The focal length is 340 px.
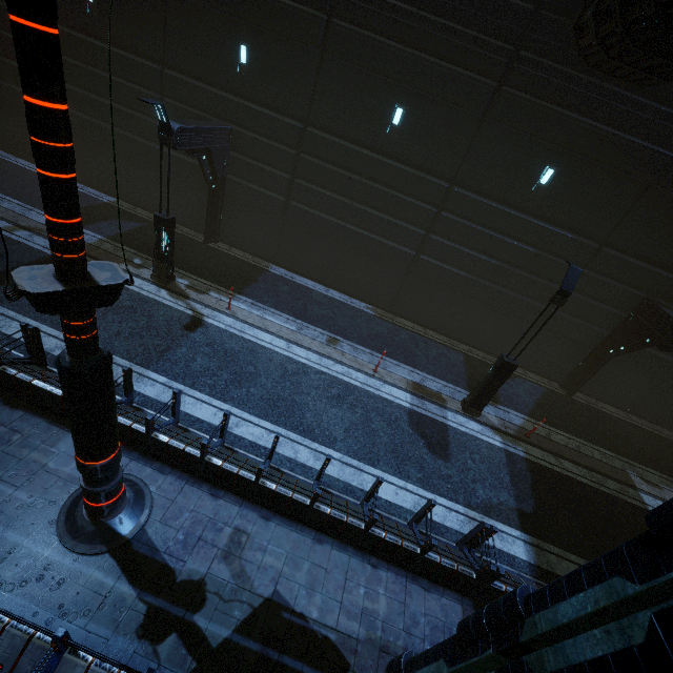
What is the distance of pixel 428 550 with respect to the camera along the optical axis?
6.54 m

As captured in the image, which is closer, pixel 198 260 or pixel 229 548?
pixel 229 548

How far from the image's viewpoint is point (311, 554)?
6.77 meters

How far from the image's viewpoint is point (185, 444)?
700 centimetres

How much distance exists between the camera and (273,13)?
11258mm

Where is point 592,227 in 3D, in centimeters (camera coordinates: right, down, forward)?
(941, -400, 1237)

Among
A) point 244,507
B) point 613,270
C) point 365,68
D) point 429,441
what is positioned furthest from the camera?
point 613,270

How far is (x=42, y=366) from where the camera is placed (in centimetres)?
795

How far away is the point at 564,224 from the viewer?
12.5 metres

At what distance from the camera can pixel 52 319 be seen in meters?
9.35

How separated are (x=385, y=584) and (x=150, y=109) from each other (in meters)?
18.1

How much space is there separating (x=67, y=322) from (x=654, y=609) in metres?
5.75

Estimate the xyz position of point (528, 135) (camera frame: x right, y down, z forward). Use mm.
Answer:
(6532, -6854, 11453)

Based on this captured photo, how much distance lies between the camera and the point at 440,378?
13.1 m

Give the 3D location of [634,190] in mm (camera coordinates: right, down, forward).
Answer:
(10216, -4991, 11531)

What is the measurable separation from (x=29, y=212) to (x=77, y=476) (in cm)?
1209

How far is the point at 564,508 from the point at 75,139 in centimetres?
2405

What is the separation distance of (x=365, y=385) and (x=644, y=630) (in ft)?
29.4

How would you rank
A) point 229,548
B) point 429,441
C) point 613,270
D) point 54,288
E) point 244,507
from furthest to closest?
point 613,270, point 429,441, point 244,507, point 229,548, point 54,288

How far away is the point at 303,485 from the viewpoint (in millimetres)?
7430

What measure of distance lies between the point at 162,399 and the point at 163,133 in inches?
293

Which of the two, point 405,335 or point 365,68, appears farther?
point 405,335

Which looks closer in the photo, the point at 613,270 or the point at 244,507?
the point at 244,507
